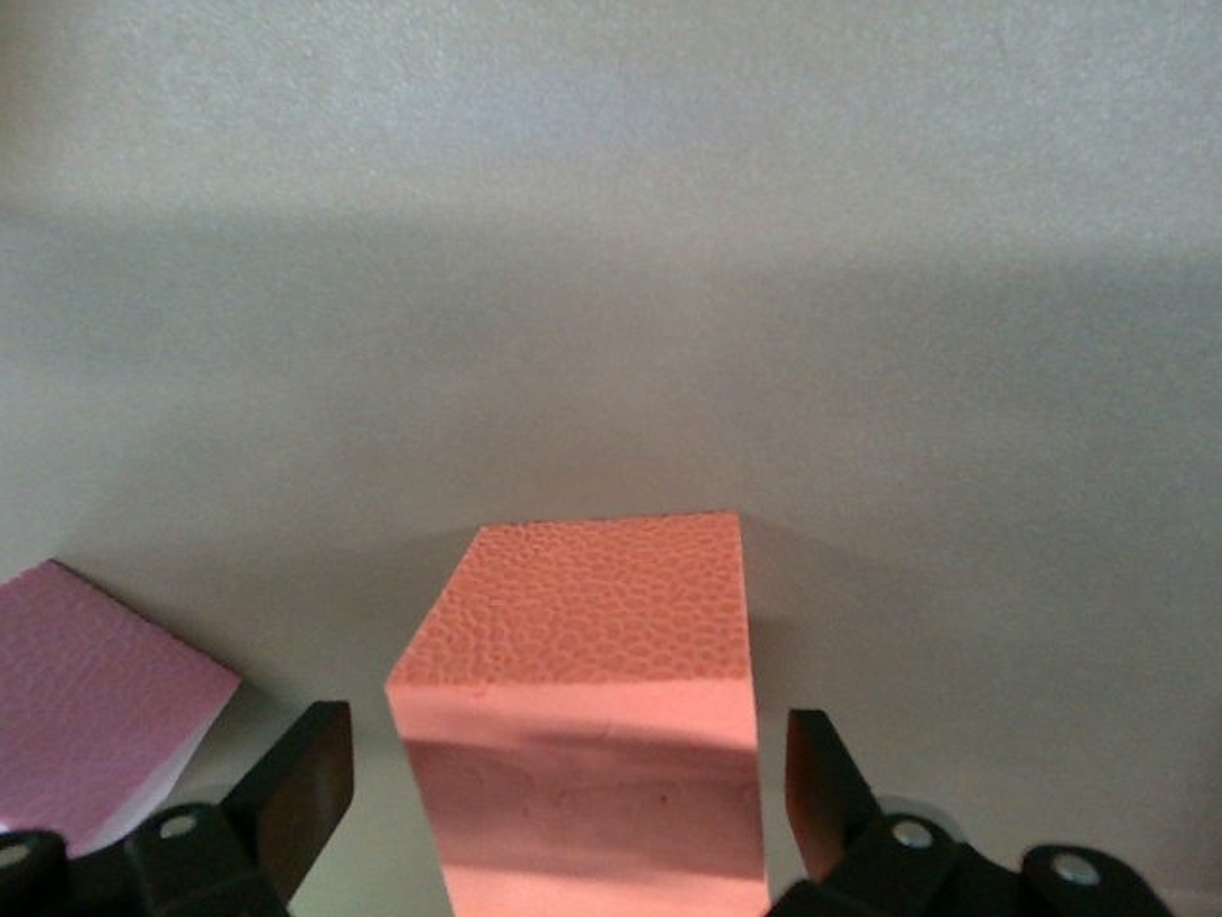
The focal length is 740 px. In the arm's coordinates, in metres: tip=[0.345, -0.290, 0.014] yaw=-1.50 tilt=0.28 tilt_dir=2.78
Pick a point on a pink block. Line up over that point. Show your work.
Pink block: pixel (569, 686)
Spot straight below the gripper: (570, 746)
Offset right in the image ≈ 0.008 m
Offset up in the image ≈ 0.044 m
Image right, in the arm's axes = (cos(yaw), sin(yaw)) = (cos(-1.50), sin(-1.50)) = (0.071, -0.997)
Image up, in the arm's axes = (-sin(yaw), cos(yaw)) = (0.997, 0.071)
Move = offset right × image right + offset up × image up = 0.008 × (0.071, -0.997) + 0.044 × (0.997, 0.071) = (0.044, -0.005) m
New position = tip + move = (0.345, -0.290) + (0.044, -0.005) = (0.389, -0.295) m
Distance to move = √(0.044² + (-0.005)²) = 0.044 m
Already lined up (within 0.02 m)? 0.044 ≥ 0.02, so no
